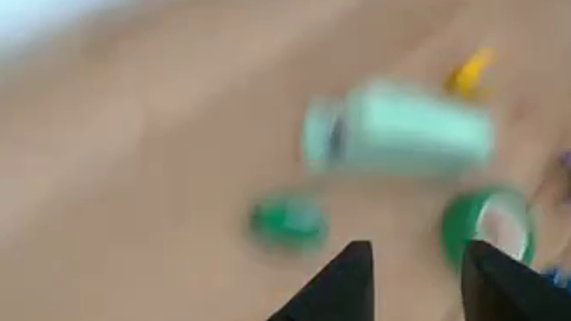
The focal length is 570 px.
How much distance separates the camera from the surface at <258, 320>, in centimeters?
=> It's 27.9 centimeters away.
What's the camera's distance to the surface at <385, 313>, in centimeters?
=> I'd say 31.2 centimeters.
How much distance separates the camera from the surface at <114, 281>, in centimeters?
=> 25.4 centimeters or so.
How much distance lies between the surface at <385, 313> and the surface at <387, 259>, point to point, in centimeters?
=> It's about 3.0 centimeters.
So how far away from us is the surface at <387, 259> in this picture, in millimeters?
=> 322 millimeters from the camera.
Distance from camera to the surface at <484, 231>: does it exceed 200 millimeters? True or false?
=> true
